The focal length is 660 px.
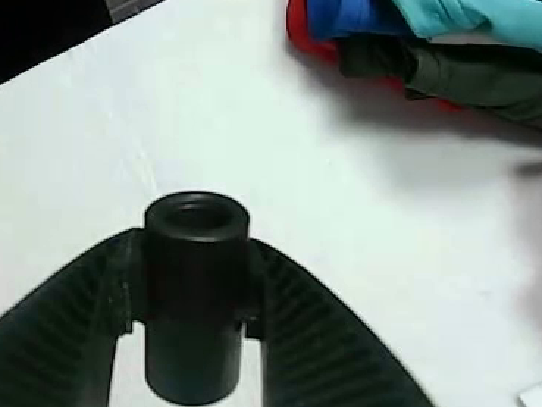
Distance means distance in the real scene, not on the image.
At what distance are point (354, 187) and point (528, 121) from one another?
3.77 inches

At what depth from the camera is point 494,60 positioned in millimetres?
346

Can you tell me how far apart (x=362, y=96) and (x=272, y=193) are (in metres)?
0.08

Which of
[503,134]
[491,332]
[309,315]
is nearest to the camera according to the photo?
[309,315]

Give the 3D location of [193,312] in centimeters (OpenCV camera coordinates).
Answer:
(-1.6, 2.2, 13.8)

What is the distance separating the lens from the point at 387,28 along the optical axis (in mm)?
357

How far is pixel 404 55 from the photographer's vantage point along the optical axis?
0.36 metres

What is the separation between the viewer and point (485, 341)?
1.107ft

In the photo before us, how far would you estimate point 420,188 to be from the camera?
37.5 centimetres

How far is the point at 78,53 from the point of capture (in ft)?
1.47

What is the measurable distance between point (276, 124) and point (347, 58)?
0.06 metres

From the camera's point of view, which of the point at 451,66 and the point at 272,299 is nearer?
the point at 272,299

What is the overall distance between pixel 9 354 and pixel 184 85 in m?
0.34

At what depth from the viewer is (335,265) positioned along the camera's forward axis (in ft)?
1.19

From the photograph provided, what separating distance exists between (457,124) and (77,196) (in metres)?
0.23

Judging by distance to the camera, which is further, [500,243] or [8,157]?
[8,157]

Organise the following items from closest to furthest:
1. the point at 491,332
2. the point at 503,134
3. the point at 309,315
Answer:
the point at 309,315, the point at 491,332, the point at 503,134

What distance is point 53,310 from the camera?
0.369 ft

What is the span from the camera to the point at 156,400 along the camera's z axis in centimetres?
34.5

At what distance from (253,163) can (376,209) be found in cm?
7.7

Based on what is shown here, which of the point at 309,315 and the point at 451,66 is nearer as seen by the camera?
the point at 309,315

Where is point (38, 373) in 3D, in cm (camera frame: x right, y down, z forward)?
(-3.4, 2.5, 9.5)

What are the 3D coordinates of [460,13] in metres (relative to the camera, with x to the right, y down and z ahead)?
(0.090, -0.090, 0.319)
